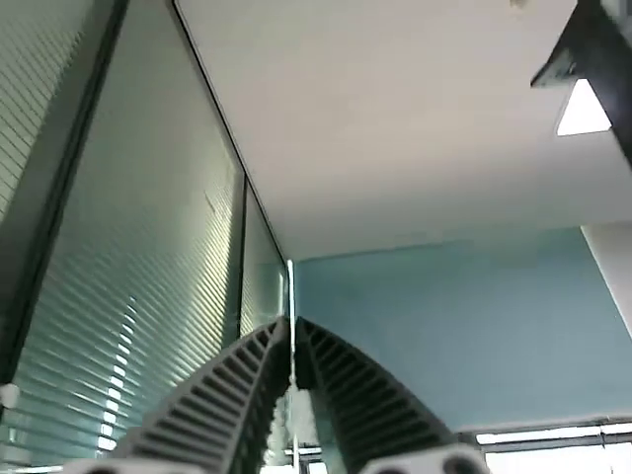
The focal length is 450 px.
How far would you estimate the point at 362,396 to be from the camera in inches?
3.91

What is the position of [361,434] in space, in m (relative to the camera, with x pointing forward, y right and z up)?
(0.091, 0.011, -0.041)

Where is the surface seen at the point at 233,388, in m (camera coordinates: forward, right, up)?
(0.099, -0.016, -0.034)

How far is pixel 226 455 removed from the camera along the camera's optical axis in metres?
0.084

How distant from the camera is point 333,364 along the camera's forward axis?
10.9 cm

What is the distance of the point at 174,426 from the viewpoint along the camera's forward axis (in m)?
0.088

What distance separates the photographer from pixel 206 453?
0.084 meters

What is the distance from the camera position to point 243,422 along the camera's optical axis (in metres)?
0.092

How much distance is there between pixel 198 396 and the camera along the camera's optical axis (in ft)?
0.314

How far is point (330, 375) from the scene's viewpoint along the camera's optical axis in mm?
106

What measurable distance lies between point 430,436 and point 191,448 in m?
0.046

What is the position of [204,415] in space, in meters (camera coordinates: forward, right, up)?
(0.092, -0.021, -0.037)

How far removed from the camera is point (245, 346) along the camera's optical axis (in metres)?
0.111
